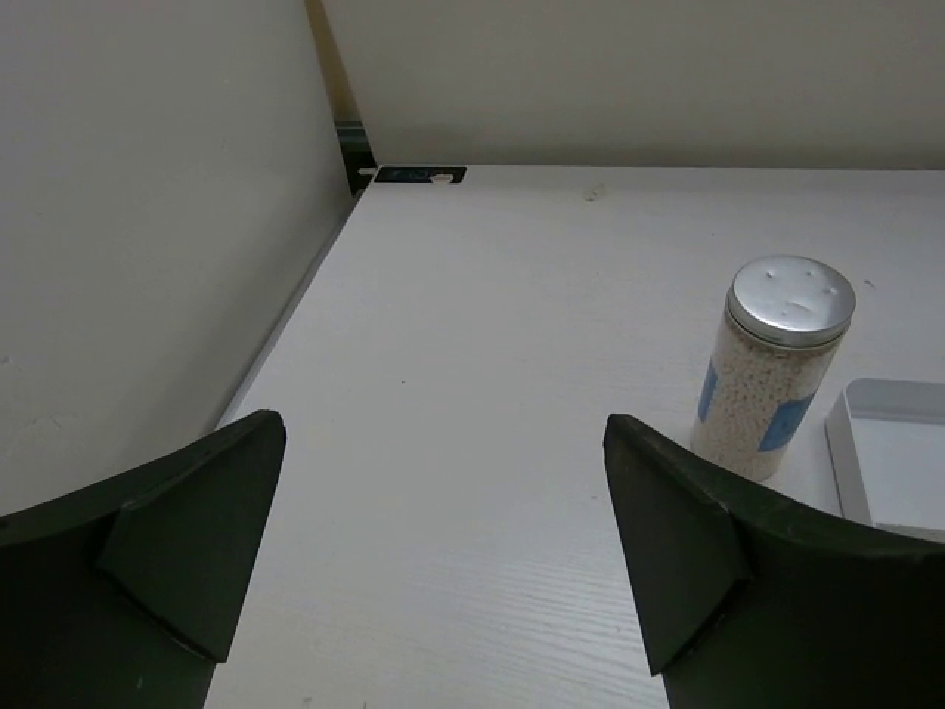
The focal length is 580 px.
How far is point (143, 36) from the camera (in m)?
0.42
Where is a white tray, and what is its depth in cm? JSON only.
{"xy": [883, 421], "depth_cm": 39.2}
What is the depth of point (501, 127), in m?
0.66
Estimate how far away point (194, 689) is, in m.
0.10
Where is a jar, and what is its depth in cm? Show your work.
Location: (789, 303)
Opposite edges: (717, 339), (817, 386)
Span in the image = √((817 - 717)² + (386 - 339)²) = 110 px
True span ≈ 5.6 cm
Distance = focal length × true span / span in the image = 580 × 5.6 / 110 = 29.5 cm
